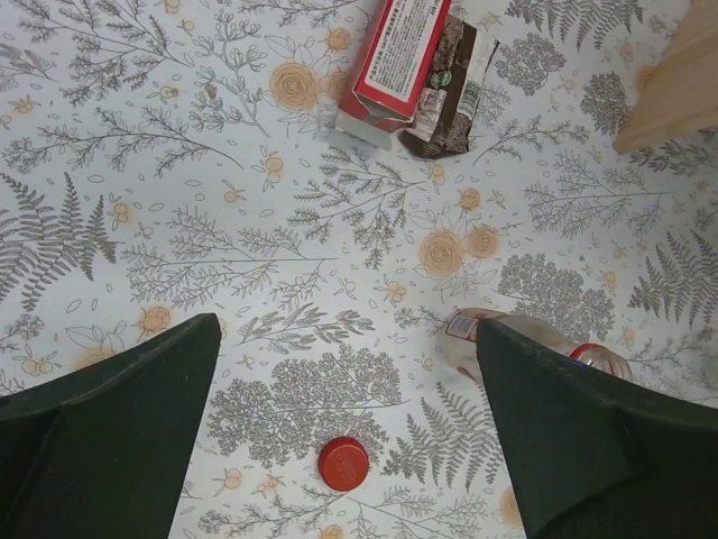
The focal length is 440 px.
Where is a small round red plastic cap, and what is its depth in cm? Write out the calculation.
Location: (342, 463)
Endpoints: (328, 441), (357, 485)
Span in the image = √((357 - 328)² + (485 - 441)²) = 53 px
Physical span ≈ 4.2 cm
Distance from the camera = focal length · physical span / span in the image = 440 · 4.2 / 53 = 34.9 cm
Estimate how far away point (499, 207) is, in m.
0.393
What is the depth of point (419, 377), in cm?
37.2
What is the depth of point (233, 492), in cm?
33.5
